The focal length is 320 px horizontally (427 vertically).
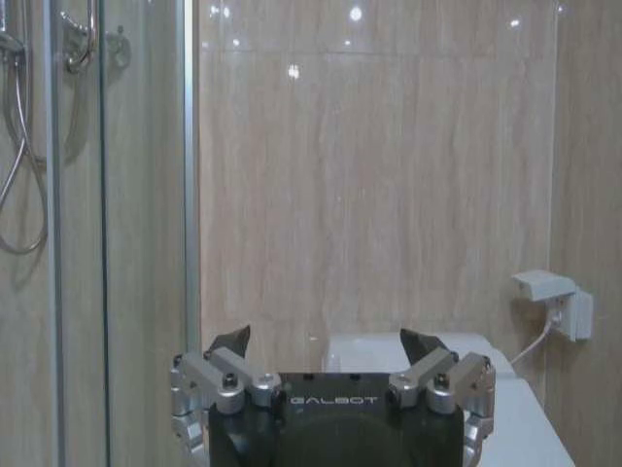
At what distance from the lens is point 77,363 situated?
488 millimetres

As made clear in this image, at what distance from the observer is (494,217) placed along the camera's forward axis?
3.084ft

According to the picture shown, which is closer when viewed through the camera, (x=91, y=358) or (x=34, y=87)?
(x=91, y=358)

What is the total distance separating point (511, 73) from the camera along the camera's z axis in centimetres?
92.9

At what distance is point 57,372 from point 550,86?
1.282m

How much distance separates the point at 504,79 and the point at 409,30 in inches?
12.09

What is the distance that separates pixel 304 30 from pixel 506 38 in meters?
0.601

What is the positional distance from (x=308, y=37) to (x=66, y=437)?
2.860 ft

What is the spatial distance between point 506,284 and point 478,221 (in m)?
0.164

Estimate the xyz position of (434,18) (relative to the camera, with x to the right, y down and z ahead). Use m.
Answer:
(0.360, -0.477, 0.918)

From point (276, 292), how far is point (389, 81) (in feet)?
1.879

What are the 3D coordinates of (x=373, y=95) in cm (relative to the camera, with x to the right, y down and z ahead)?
(18.0, -31.0, 92.8)

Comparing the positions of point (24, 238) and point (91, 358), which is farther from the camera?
point (24, 238)

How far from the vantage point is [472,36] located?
92.3 centimetres

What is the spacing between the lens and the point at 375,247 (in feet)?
3.078

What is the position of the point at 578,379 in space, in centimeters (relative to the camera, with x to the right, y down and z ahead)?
(72.3, 29.4, 84.1)

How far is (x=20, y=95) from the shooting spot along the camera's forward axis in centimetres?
78.4

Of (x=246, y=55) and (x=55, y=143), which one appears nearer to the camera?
(x=55, y=143)

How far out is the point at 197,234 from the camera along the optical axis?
0.900 m

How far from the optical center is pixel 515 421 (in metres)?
0.588

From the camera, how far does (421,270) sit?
940mm
